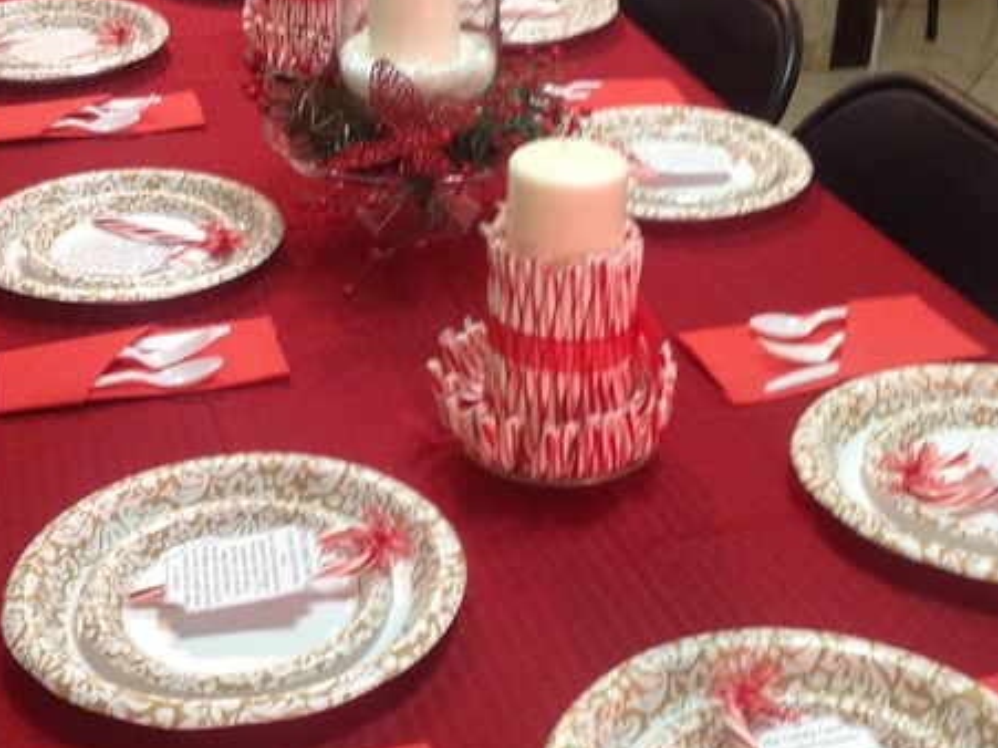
* **more distant: pixel x=49, y=567 or pixel x=364, y=401:** Pixel x=364, y=401.
* **camera depth of the candy cane candle holder at x=558, y=366:** 1.45 meters.
* **pixel x=576, y=492 observed depth:** 1.49 meters.
* **pixel x=733, y=352 camera distance:** 1.64 meters.
* **3D distance between the candy cane candle holder at x=558, y=366 and pixel x=576, y=492:** 0.09 meters.
* **distance between pixel x=49, y=567 and pixel x=733, y=352:** 0.52 meters.
